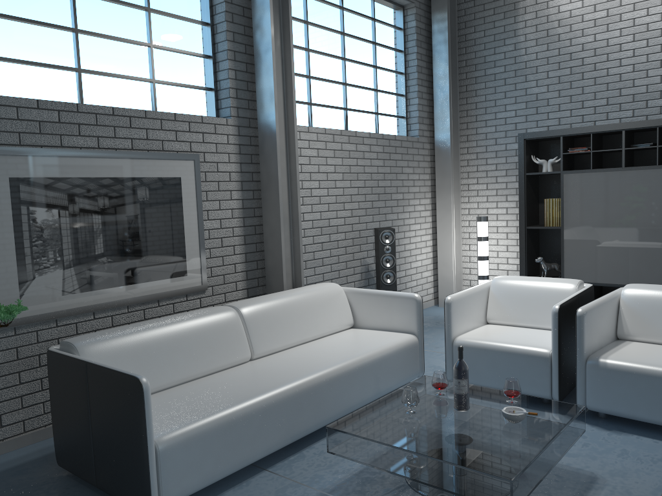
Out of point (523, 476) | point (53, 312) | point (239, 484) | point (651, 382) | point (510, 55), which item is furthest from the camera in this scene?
point (510, 55)

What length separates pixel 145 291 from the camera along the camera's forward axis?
12.8ft

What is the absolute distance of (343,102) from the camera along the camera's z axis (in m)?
5.83

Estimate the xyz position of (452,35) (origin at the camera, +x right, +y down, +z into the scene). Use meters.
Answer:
(1.40, -2.46, 6.63)

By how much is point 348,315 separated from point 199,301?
111 cm

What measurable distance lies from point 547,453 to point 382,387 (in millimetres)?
1410

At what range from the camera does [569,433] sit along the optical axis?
2609 mm

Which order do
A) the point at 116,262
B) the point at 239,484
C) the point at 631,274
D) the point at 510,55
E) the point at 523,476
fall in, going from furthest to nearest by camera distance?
the point at 510,55, the point at 631,274, the point at 116,262, the point at 239,484, the point at 523,476

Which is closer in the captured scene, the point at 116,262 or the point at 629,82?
the point at 116,262

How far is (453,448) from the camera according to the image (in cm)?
239

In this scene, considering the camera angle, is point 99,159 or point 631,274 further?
point 631,274

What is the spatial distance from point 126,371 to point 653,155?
5038mm

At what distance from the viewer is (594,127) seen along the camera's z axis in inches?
209

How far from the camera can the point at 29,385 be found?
3337mm

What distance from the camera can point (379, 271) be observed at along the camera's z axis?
5.41 meters

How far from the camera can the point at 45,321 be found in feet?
11.2

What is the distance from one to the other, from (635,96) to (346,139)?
2844 mm

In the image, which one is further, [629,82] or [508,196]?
[508,196]

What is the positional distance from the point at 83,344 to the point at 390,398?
5.18 feet

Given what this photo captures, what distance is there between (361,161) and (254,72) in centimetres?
155

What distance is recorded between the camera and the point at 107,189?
144 inches

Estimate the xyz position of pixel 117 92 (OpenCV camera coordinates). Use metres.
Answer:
(-1.46, -1.06, 3.92)

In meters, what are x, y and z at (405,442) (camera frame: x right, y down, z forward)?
(0.32, 0.84, 2.47)
